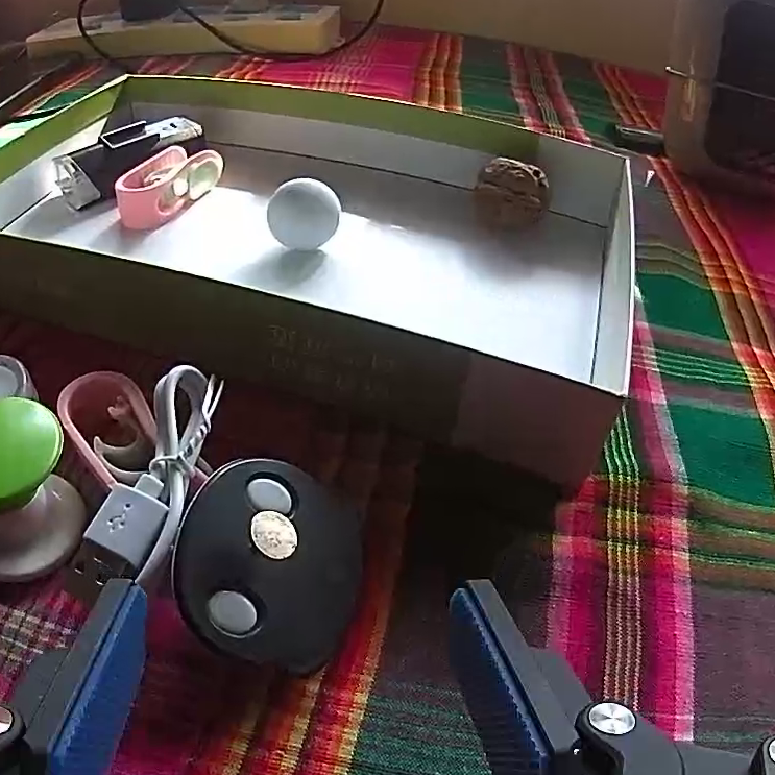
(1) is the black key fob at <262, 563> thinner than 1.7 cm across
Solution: nope
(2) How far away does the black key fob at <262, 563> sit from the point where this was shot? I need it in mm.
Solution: Roughly 126 mm.
